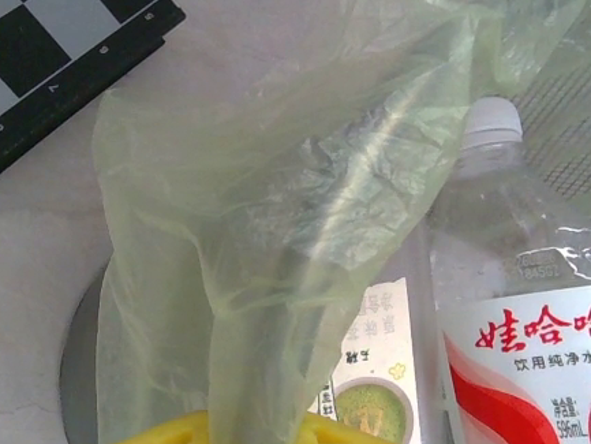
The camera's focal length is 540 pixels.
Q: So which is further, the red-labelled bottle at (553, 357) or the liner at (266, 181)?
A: red-labelled bottle
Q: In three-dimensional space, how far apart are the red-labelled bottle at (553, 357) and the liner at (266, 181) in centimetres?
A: 10.8
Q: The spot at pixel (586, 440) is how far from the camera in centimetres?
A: 14.7
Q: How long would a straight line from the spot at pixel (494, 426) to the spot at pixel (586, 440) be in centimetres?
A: 2.2
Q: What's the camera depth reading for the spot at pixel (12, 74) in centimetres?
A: 28.3
